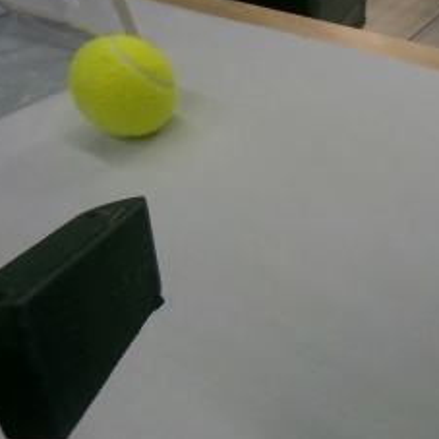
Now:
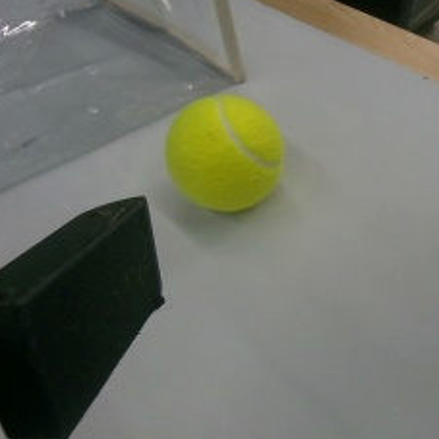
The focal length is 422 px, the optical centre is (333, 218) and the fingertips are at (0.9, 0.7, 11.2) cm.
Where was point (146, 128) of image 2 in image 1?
[55, 95]
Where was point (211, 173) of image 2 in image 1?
[110, 90]
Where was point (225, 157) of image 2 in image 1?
[119, 75]
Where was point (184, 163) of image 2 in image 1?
[85, 86]
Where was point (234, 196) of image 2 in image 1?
[135, 111]
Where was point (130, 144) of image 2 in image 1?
[42, 107]
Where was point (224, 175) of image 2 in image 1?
[121, 91]
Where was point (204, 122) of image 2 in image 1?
[97, 50]
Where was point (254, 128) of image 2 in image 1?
[143, 53]
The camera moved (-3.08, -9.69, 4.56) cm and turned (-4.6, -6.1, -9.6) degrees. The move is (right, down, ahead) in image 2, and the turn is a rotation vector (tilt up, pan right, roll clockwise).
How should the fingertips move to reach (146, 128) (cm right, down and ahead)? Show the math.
Same point in image 1: (55, 95)
Lens distortion: small
Without the rotation = (55, 95) rotated by (4.6, 6.1, 9.6) degrees = (134, 26)
Disparity in y = 26 - 128 = -102 px
Pixels from centre = 26 - 218 = -192 px
Depth = (focal length · move down - pixels from centre · move ahead) / disparity = (422 · (-9.69) - (-192) · 4.56) / (-102) = (-4089.18 - (-875.52)) / (-102) = -3213.66 / (-102) = 31.5 cm
Right of the camera = (x - centre x) · depth / focal length = (146 - 333) · 31.5 / 422 = -14.0 cm
Down from the camera = (y - centre y) · depth / focal length = (128 - 218) · 31.5 / 422 = -6.7 cm
Offset = (right, down, depth) - fingertips = (-14.0, -6.7, 31.5) - (0.9, 0.7, 11.2) = (-14.9, -7.4, 20.3) cm
Between the fingers? no
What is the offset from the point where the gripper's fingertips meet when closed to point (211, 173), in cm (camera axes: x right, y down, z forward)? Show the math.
Same point in image 1: (110, 90)
Lens distortion: small
Without the rotation = (110, 90) rotated by (4.6, 6.1, 9.6) degrees = (185, 27)
Disparity in y = 27 - 173 = -146 px
Pixels from centre = 27 - 218 = -191 px
Depth = (focal length · move down - pixels from centre · move ahead) / disparity = (422 · (-9.69) - (-191) · 4.56) / (-146) = (-4089.18 - (-870.96)) / (-146) = -3218.22 / (-146) = 22.0 cm
Right of the camera = (x - centre x) · depth / focal length = (211 - 333) · 22.0 / 422 = -6.4 cm
Down from the camera = (y - centre y) · depth / focal length = (173 - 218) · 22.0 / 422 = -2.3 cm
Offset = (right, down, depth) - fingertips = (-6.4, -2.3, 22.0) - (0.9, 0.7, 11.2) = (-7.3, -3.0, 10.8) cm
Between the fingers? no
